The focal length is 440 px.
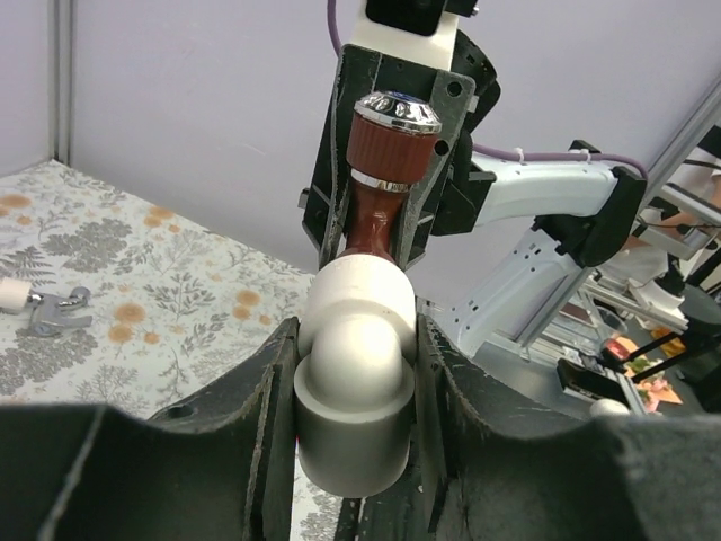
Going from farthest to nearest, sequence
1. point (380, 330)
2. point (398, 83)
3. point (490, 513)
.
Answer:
point (398, 83) > point (380, 330) > point (490, 513)

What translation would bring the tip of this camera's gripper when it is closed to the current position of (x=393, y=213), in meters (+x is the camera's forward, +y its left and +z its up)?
(0.050, -0.014, 0.046)

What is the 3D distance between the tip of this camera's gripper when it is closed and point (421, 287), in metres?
0.805

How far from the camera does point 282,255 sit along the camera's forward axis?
36.52 inches

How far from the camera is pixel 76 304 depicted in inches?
23.09

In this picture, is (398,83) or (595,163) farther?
(595,163)

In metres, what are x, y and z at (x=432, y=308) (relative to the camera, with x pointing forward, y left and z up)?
(0.935, -0.137, -0.077)

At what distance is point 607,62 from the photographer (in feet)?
2.188

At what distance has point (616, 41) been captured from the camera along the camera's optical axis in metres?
0.651

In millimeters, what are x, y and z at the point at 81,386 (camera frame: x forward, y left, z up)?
(514, 336, -134)

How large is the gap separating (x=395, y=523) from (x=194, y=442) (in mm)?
558

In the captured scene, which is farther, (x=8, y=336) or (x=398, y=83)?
(x=8, y=336)

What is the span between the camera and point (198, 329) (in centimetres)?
64.9

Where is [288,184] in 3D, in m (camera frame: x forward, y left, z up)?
(0.848, 0.150, 0.168)

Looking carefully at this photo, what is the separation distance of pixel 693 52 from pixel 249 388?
82.9cm

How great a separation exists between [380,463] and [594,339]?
112.0 cm

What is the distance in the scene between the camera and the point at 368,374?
0.115 m

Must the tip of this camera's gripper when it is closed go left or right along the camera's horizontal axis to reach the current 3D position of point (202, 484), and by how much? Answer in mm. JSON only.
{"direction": "left", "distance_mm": 18}

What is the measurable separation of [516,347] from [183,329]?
0.650 m

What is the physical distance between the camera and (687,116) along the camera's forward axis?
69.0 cm

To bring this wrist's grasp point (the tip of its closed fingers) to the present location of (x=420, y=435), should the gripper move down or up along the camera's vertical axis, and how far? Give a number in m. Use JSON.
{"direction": "down", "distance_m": 0.023}

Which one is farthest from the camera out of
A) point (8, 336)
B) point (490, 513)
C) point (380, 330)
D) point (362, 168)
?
point (8, 336)

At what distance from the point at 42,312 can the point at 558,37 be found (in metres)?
0.809

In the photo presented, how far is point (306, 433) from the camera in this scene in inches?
4.59

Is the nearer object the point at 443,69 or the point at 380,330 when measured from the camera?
the point at 380,330

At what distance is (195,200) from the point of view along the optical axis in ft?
2.926

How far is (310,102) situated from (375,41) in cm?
56.0
